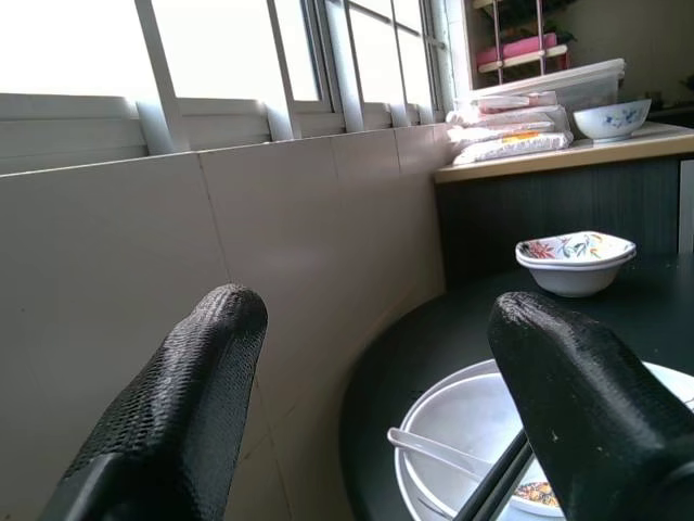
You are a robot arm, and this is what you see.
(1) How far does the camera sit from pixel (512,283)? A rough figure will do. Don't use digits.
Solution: six hundred seventy-four millimetres
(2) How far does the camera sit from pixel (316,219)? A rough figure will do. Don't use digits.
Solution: four hundred sixty-six millimetres
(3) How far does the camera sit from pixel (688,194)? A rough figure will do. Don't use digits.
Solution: six hundred seventy-three millimetres
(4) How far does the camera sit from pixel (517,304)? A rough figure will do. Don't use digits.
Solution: ninety-one millimetres
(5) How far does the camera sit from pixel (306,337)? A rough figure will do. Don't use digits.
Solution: four hundred thirty-seven millimetres
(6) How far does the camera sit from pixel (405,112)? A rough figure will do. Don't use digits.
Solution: eight hundred ninety millimetres
